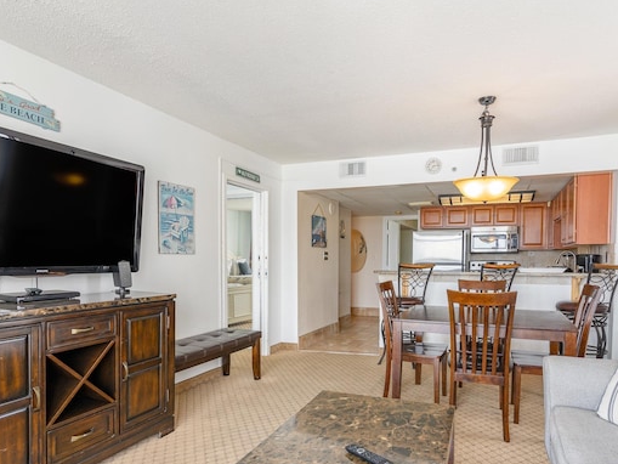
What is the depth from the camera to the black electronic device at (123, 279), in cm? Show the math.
Edges: (121, 260), (124, 297)
Actual size across the line of sight ≈ 23.1 cm
Apparent size = √((124 - 121)² + (297 - 260)²) = 37 px
Focal length ≈ 410 px
Distance from the camera = focal length × actual size / apparent size = 410 × 23.1 / 37 = 256.0 cm
